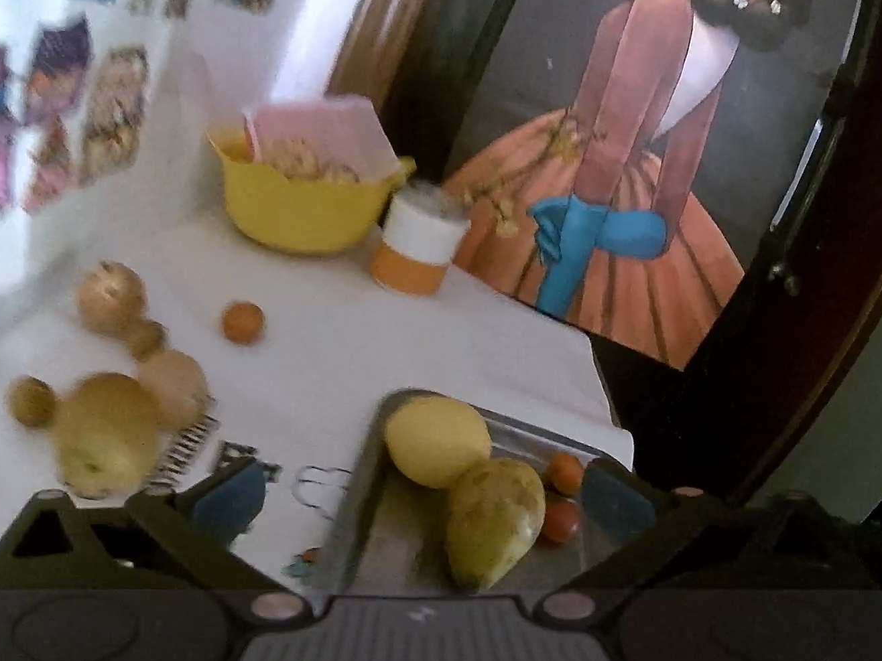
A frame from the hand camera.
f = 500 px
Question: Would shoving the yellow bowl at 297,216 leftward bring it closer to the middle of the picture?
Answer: no

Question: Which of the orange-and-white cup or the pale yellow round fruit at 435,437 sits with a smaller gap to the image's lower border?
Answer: the pale yellow round fruit

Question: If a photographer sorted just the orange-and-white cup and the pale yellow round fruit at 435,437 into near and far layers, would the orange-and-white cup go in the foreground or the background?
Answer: the background

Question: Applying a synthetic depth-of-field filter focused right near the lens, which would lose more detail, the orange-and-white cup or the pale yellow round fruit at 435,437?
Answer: the orange-and-white cup

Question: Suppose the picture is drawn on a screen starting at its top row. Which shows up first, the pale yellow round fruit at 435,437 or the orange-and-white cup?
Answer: the orange-and-white cup

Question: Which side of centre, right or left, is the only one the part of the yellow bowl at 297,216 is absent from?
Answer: right

